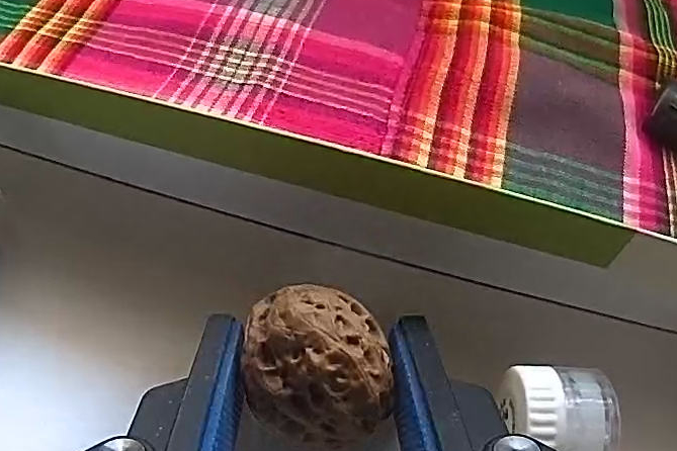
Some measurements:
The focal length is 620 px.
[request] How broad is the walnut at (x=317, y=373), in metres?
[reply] 0.026 metres
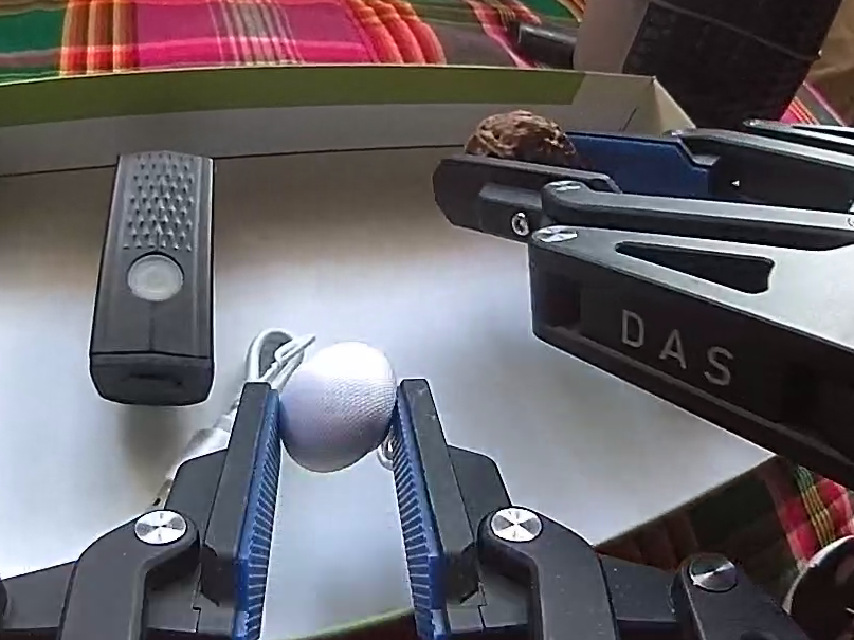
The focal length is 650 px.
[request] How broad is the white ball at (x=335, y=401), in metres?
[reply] 0.020 metres
